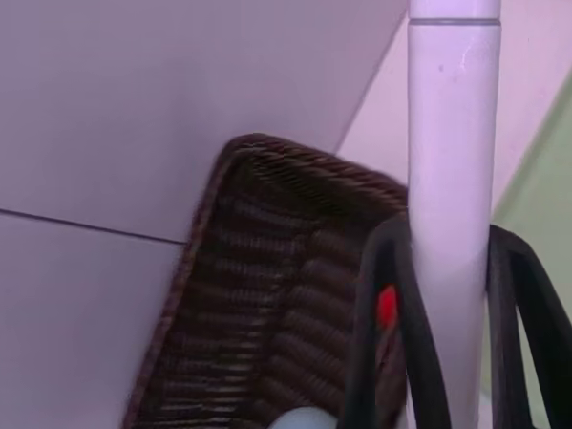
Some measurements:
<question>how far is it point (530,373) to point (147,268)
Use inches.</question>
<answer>Close to 11.1 inches.</answer>
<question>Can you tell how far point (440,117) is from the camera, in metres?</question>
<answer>Maybe 0.100 metres.</answer>
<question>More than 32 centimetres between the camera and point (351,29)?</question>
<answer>Yes</answer>
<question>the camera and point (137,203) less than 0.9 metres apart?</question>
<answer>Yes</answer>
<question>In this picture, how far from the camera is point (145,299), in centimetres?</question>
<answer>About 48.2 centimetres from the camera.</answer>
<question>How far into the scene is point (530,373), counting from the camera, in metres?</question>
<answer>Roughly 0.372 metres from the viewpoint.</answer>
